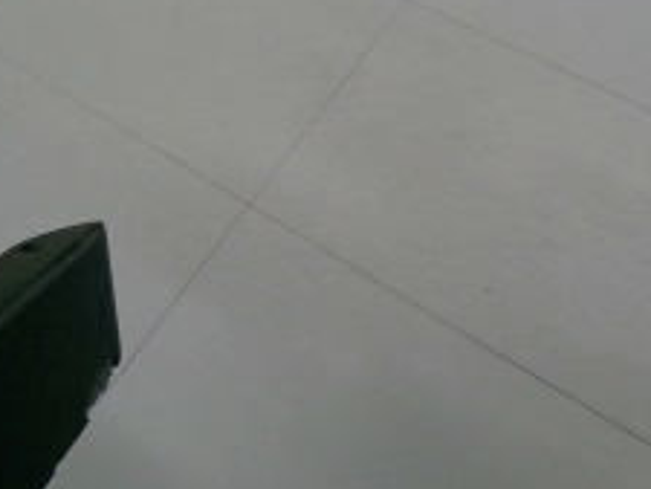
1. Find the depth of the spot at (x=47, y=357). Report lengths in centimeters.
7.8 cm, roughly.
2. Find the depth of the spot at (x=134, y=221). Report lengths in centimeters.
19.4 cm, roughly.
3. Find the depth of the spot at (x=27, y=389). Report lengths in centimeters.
7.4 cm, roughly.
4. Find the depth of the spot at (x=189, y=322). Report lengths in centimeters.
18.2 cm, roughly.
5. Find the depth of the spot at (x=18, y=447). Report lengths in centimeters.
7.3 cm, roughly.
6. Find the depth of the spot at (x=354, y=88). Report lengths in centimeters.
20.4 cm, roughly.
